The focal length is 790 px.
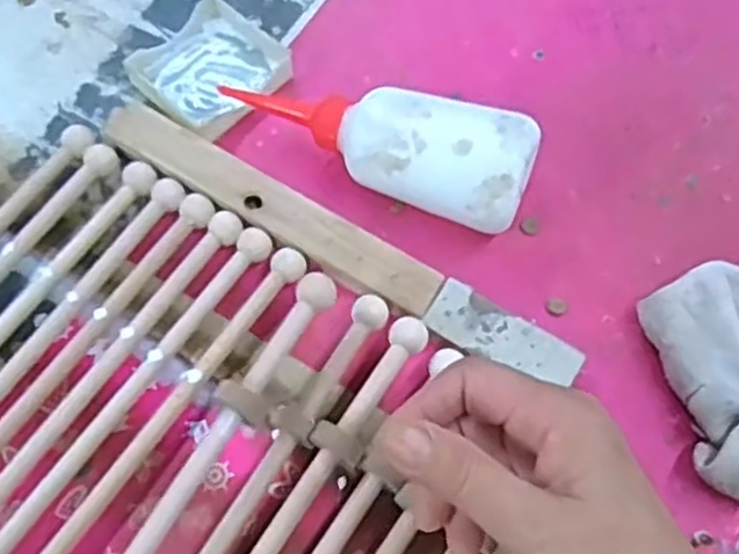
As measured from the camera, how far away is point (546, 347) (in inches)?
16.00

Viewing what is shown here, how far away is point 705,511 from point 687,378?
0.065 metres

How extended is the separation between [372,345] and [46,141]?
0.775 feet

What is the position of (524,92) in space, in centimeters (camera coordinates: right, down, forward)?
(9.4, -11.2, 49.0)

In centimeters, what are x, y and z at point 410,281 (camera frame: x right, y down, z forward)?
(2.1, 0.2, 41.8)

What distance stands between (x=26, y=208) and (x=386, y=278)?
0.681 ft

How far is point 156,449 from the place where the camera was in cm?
39.3

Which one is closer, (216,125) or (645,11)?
(216,125)

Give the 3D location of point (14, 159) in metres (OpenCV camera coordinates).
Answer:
(-0.209, -0.069, 0.468)

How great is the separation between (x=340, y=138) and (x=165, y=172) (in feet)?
0.329

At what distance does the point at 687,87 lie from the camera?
1.629 feet

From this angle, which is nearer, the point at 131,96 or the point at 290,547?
the point at 290,547

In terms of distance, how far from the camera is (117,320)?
0.418 meters

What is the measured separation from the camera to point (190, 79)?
1.605 ft

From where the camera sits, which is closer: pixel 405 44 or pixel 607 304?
pixel 607 304

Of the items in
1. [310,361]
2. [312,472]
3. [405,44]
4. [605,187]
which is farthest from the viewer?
[405,44]

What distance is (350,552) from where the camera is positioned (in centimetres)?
37.4

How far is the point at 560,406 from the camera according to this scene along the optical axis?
0.292m

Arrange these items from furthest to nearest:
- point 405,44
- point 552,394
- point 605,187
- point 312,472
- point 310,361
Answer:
point 405,44, point 605,187, point 310,361, point 312,472, point 552,394

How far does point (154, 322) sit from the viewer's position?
0.418 meters

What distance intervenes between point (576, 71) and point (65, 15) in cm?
32.2

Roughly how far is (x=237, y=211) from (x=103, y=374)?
0.112 meters

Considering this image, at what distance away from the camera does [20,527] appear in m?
0.375
